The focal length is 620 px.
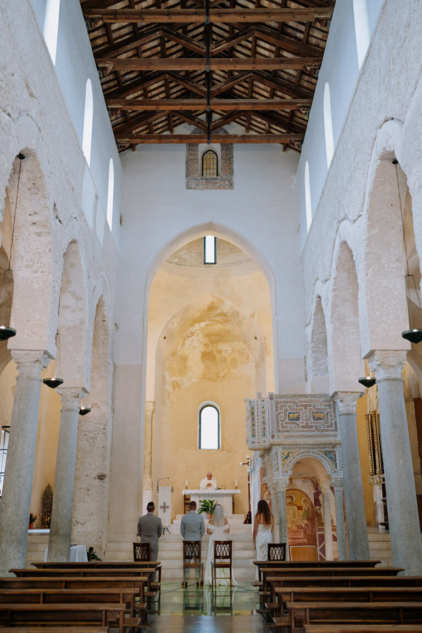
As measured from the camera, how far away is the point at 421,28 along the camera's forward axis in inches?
293

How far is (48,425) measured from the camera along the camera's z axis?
754 inches

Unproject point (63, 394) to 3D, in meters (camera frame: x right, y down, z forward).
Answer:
(-3.03, 1.60, 12.76)

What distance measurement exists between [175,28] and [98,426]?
33.8 ft

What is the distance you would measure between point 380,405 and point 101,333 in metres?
8.50

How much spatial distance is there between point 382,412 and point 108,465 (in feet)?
28.4

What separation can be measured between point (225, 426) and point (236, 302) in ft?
17.7

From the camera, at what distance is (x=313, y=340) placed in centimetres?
1642

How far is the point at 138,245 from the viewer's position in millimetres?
18547

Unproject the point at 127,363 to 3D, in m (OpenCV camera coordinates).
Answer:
(-2.34, 1.31, 17.36)

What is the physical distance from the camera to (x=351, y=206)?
11.3 m

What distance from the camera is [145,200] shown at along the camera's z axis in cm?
1898

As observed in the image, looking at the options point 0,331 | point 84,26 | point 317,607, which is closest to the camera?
point 317,607

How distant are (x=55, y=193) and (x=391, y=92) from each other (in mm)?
5692

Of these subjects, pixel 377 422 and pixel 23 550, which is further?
pixel 377 422

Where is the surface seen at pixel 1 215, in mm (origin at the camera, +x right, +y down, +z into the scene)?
(-2575, -1249, 7648)

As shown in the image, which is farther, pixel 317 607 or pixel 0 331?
pixel 0 331

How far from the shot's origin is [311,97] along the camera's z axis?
1639cm

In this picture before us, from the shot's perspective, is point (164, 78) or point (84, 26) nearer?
point (84, 26)

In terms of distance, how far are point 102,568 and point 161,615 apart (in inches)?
47.0

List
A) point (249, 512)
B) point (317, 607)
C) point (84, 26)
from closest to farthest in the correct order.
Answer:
point (317, 607) < point (84, 26) < point (249, 512)

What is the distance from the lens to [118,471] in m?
16.4

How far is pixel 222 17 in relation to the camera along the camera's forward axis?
542 inches
